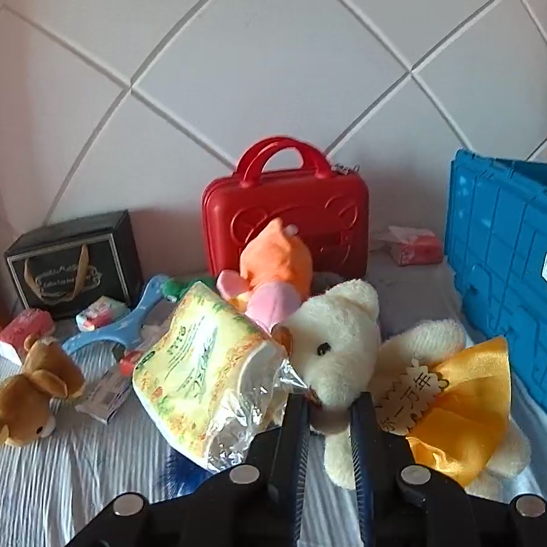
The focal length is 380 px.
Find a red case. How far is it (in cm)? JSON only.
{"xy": [325, 201], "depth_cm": 63.4}
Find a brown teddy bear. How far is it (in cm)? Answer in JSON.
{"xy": [18, 415], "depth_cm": 36.5}
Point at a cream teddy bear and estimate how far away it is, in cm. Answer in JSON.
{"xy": [338, 351], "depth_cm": 12.3}
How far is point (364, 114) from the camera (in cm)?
74.6
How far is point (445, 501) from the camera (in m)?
0.064
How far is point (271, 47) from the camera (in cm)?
61.9
